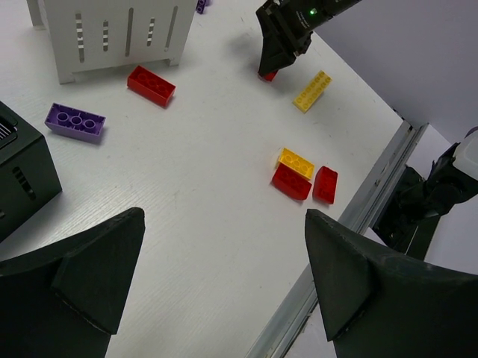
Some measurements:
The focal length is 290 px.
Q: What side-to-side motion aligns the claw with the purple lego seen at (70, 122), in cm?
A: Left by 20.5 cm.
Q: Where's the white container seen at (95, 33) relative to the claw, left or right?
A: Left.
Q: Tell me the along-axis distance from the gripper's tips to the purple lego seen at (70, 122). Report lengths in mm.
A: 211 mm.
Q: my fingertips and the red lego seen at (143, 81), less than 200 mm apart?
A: No.
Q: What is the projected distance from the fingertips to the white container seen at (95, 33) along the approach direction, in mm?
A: 291 mm.
